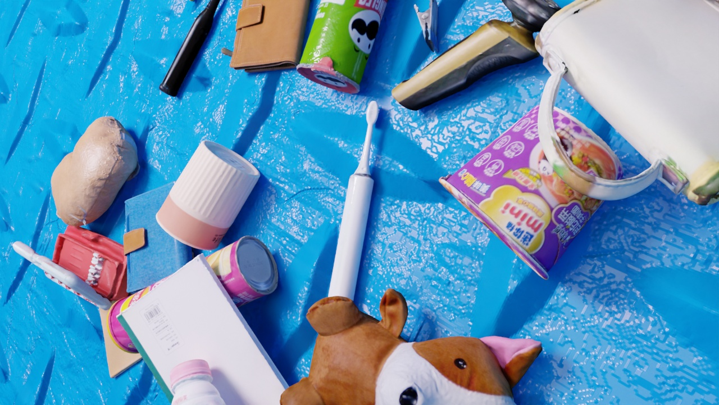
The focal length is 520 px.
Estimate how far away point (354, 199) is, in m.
0.516
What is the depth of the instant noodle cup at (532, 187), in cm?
39.8
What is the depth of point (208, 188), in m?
0.589
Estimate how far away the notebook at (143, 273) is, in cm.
70.7
